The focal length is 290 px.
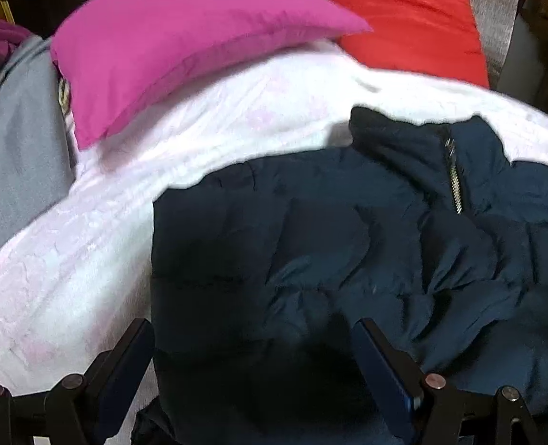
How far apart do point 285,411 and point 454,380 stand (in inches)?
3.29

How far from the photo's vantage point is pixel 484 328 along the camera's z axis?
4.69 inches

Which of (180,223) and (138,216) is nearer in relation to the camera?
(180,223)

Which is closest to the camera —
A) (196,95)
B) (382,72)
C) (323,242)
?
(323,242)

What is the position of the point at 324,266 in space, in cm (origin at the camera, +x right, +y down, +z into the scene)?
(2.9, 2.5, 16.2)

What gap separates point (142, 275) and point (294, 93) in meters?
0.288

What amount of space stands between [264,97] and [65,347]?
0.352m

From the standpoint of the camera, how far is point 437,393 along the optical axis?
6.4 cm

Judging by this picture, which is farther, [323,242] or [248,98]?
[248,98]

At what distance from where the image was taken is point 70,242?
0.253 m

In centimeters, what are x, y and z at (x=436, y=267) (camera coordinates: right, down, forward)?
(9.4, 2.4, 14.9)

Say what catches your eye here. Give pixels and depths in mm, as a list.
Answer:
- smooth magenta pillow [180, 45]: 246 mm

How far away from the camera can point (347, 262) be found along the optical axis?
0.534 ft

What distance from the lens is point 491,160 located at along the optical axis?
0.231 m

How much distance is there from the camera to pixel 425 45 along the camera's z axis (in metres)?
0.487

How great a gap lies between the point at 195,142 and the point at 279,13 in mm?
195

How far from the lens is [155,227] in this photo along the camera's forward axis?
202 millimetres

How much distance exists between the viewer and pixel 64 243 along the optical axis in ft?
0.833
